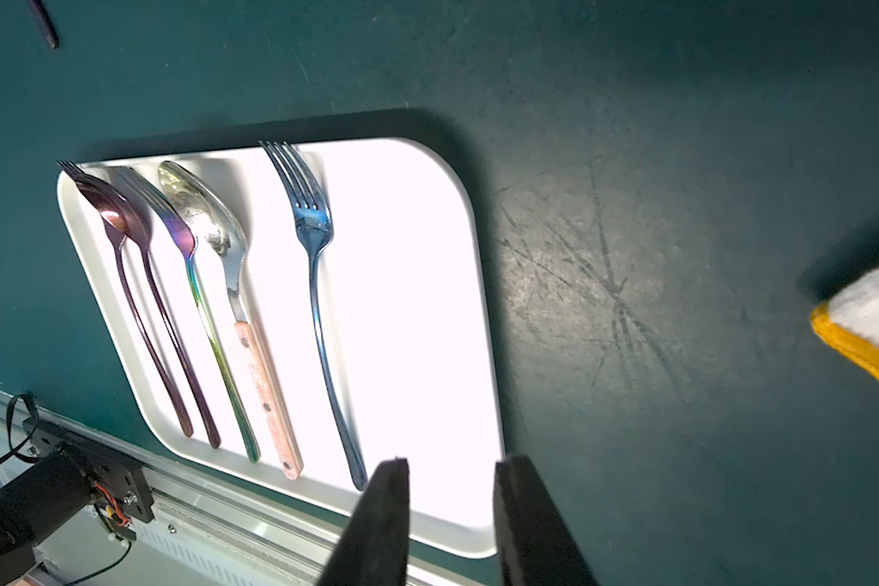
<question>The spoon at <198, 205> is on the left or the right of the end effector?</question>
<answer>Left</answer>
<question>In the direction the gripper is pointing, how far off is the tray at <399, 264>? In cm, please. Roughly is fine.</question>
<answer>13 cm</answer>
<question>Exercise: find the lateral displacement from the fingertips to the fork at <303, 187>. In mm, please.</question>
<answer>Left: 73 mm</answer>
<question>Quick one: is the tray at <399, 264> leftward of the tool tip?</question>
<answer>Yes</answer>
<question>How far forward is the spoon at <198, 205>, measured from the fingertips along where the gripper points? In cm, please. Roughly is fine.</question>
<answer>17 cm</answer>
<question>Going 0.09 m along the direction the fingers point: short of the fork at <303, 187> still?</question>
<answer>Yes</answer>
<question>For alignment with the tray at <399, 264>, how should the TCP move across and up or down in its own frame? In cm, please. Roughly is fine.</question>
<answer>Left: 3 cm; down: 2 cm</answer>
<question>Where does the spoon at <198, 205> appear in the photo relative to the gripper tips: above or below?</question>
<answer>Above</answer>
